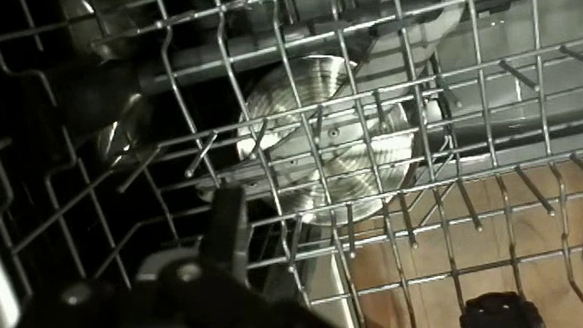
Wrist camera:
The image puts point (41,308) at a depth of 10 cm.
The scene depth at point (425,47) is 48 cm.
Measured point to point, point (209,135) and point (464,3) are 21 cm apart.
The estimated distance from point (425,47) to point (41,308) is 42 cm.
